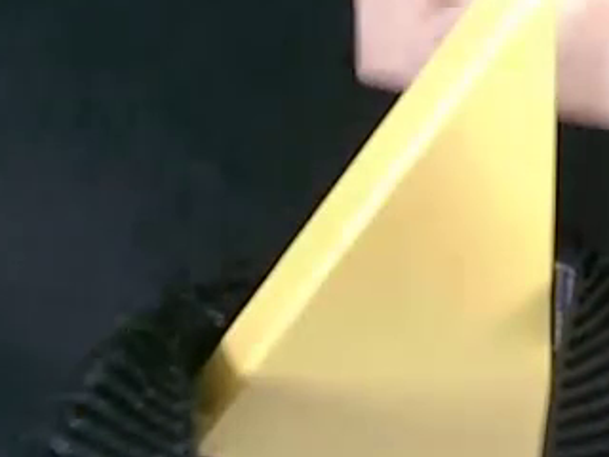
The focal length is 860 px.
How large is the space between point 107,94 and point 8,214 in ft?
0.136

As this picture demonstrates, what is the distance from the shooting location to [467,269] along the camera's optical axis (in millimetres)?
111

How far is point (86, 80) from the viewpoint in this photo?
153mm

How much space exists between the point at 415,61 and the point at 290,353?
0.045 m

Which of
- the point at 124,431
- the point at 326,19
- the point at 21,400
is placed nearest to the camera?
the point at 124,431

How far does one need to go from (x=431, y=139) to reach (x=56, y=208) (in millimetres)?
96

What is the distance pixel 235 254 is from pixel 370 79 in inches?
1.89

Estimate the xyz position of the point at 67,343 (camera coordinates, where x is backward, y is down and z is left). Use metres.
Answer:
(-0.194, 0.024, 0.050)

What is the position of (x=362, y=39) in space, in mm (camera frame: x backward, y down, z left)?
(-124, -28, -8)

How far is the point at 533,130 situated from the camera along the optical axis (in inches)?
4.02

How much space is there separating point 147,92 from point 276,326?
5.8 cm

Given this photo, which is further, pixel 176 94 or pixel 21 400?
pixel 21 400

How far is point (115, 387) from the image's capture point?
10.1 centimetres

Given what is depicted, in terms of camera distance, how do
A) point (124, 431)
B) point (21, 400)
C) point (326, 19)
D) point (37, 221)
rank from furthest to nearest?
point (21, 400) > point (37, 221) > point (326, 19) > point (124, 431)

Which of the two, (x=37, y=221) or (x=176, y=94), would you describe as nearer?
(x=176, y=94)

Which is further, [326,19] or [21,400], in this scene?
[21,400]

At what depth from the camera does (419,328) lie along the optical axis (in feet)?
0.374

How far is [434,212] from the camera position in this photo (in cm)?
10.5

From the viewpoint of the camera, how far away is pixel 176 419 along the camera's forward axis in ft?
0.322

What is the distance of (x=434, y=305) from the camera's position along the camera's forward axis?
113 mm

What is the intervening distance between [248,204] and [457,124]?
61mm

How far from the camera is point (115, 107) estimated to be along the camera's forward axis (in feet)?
0.502

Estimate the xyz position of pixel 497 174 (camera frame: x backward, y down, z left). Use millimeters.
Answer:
(-104, -7, -24)
